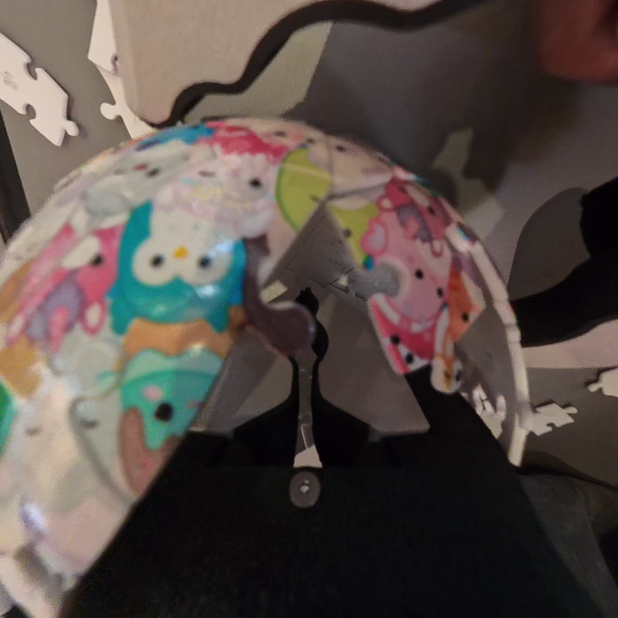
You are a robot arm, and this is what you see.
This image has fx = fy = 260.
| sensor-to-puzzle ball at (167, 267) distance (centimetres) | 2.6 |
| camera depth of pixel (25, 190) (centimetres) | 13.9 |
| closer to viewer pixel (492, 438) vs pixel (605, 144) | pixel (492, 438) |
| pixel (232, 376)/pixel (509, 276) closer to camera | pixel (232, 376) |
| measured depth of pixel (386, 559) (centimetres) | 4.1 |
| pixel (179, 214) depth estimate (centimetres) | 2.8 |
